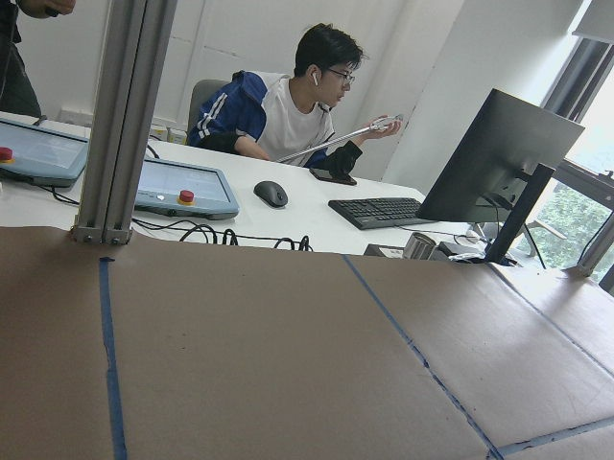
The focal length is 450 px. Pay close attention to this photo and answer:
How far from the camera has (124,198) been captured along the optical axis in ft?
1.842

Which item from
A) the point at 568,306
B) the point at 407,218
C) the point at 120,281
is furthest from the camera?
the point at 407,218

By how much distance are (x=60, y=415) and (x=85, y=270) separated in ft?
0.674

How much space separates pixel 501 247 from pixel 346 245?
400 mm

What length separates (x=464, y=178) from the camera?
1.022 meters

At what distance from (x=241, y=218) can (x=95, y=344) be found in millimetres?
594

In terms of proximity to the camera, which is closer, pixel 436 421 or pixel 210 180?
pixel 436 421

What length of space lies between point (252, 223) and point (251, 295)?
0.425 metres

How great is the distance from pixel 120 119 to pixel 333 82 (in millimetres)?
1135

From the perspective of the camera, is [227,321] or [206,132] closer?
[227,321]

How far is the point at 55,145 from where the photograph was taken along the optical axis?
3.105 ft

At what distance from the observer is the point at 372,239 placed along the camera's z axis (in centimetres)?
117.9

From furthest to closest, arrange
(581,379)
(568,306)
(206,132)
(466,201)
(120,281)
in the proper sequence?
1. (206,132)
2. (466,201)
3. (568,306)
4. (581,379)
5. (120,281)

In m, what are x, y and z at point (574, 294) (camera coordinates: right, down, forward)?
(0.636, 0.149, 1.061)

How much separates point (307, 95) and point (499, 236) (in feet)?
2.698

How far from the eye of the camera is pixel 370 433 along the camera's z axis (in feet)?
1.543

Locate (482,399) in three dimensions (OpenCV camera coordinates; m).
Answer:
(0.231, 0.221, 0.589)

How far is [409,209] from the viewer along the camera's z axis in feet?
4.778

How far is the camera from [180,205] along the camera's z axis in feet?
2.996

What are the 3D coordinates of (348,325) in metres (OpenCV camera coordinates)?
(0.058, 0.131, 0.627)

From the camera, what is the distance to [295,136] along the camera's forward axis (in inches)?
64.46

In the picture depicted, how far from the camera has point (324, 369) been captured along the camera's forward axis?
1.744 feet
